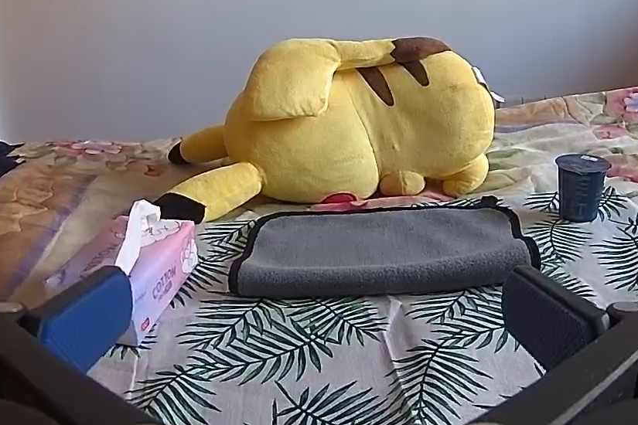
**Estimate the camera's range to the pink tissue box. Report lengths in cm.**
roughly 48.6 cm

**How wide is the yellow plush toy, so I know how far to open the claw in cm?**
roughly 21.5 cm

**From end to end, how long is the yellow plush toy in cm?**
roughly 38.5 cm

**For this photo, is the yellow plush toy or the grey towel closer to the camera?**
the grey towel

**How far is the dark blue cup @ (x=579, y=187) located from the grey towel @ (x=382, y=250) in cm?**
roughly 24.5 cm

